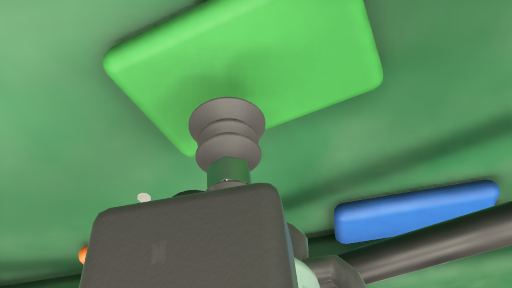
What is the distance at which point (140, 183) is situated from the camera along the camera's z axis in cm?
20.8

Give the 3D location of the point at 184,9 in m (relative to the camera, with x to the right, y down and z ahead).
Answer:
(-0.024, -0.045, 0.140)

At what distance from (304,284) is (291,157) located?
11.9cm

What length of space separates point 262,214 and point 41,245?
0.742ft

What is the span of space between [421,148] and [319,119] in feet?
0.192

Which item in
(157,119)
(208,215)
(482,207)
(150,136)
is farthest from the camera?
(482,207)

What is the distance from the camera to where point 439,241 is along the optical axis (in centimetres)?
16.6

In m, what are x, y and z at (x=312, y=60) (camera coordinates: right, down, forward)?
(0.020, -0.029, 0.145)

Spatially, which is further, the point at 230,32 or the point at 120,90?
the point at 120,90

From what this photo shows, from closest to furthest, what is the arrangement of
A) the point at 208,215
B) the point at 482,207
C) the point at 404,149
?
the point at 208,215
the point at 404,149
the point at 482,207

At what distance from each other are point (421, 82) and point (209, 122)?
0.096m

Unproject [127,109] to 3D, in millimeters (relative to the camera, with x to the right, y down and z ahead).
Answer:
(-53, -14, 171)

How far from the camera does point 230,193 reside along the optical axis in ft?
0.218

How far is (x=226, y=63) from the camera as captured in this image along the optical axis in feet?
0.469

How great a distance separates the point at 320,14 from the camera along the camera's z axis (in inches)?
5.19

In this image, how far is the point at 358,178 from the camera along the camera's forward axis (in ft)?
0.718

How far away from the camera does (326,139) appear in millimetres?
194

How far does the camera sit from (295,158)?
0.665 feet

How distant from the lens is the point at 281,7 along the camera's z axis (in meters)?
0.129

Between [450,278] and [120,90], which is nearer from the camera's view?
[120,90]

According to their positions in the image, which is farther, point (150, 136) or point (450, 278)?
point (450, 278)

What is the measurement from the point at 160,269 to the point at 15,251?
0.231m

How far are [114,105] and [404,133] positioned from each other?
0.428 ft
